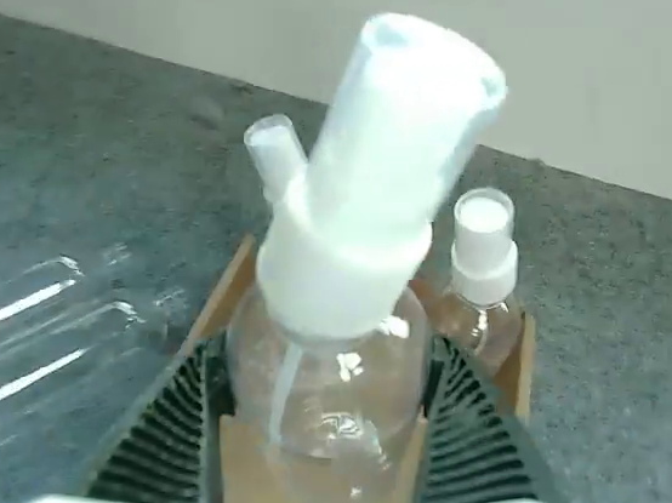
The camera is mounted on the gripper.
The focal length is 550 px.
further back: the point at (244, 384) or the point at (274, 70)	the point at (274, 70)
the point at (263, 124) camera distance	19 cm
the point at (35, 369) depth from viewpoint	28 cm
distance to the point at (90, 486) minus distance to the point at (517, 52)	-27 cm
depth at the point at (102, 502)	8 cm
